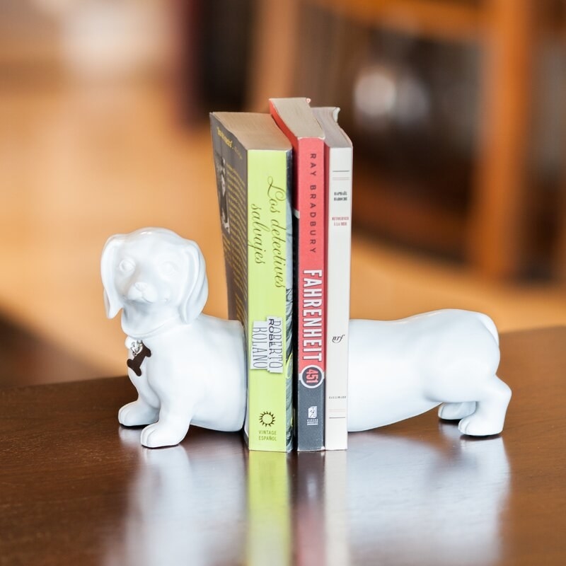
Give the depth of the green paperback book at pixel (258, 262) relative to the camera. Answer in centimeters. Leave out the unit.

99.6

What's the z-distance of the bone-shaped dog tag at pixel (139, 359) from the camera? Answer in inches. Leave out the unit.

40.4

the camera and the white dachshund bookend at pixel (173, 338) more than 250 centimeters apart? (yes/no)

no

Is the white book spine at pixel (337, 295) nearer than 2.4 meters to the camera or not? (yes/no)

yes

